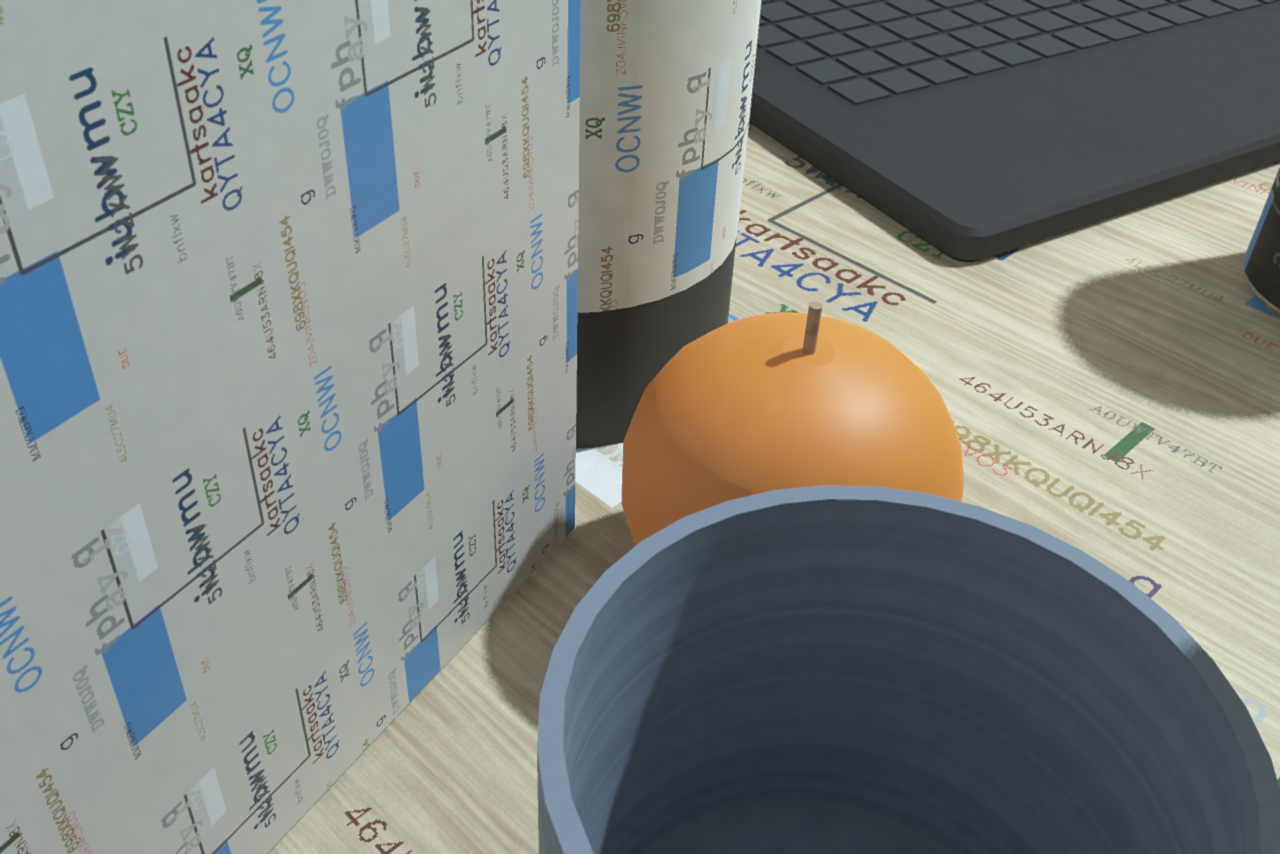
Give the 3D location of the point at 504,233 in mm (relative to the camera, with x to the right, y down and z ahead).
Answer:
(-23, -33, 214)

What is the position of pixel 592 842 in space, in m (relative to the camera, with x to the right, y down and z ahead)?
(-0.007, 0.065, 0.195)

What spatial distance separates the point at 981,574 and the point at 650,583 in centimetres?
5.0

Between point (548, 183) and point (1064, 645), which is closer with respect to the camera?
point (1064, 645)

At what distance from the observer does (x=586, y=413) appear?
11.87 inches

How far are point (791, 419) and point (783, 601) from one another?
4.2 cm

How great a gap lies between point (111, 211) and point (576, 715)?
0.275 ft

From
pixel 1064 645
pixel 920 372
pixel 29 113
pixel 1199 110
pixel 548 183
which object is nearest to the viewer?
pixel 29 113

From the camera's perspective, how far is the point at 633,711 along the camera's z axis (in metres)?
0.188

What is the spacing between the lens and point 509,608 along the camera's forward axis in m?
0.266

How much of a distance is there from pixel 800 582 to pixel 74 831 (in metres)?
0.108

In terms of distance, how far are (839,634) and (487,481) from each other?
77mm

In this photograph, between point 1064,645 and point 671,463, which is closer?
point 1064,645

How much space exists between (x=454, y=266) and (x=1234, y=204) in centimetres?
32.0

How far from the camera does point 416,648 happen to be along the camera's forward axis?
9.42 inches

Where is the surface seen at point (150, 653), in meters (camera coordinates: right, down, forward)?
(-0.067, 0.031, 0.172)

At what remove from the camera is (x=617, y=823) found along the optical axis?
203 millimetres

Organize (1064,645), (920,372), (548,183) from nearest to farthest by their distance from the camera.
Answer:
(1064,645)
(548,183)
(920,372)

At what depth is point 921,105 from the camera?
1.461 feet

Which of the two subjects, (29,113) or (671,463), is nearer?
(29,113)

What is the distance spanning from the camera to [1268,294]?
0.365 metres

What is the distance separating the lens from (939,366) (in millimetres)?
342

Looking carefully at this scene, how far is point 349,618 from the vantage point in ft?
0.703
